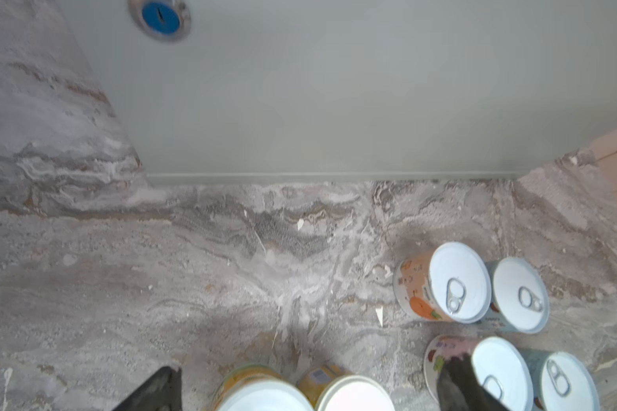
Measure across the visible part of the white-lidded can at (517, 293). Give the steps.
True size ≈ 7.6 cm
Opposite edges: (514, 331), (520, 258)
Size in the image = √((520 - 514)² + (331 - 258)²) = 73 px
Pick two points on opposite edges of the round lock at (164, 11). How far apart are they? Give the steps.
True size ≈ 2.6 cm
Opposite edges: (129, 11), (188, 11)
Size in the image = 188 - 129 = 59 px
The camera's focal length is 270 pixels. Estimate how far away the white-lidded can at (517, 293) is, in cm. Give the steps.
Distance = focal length · true size / size in the image = 270 · 7.6 / 73 = 28.1 cm
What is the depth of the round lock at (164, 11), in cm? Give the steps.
Distance = focal length · true size / size in the image = 270 · 2.6 / 59 = 11.9 cm
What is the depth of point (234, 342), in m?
0.251
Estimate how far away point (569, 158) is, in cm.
49.1
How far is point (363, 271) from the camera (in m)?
0.308
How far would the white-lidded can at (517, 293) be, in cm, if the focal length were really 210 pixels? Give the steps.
Distance = focal length · true size / size in the image = 210 · 7.6 / 73 = 21.9 cm
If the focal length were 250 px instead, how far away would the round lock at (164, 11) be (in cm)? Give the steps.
Distance = focal length · true size / size in the image = 250 · 2.6 / 59 = 11.0 cm
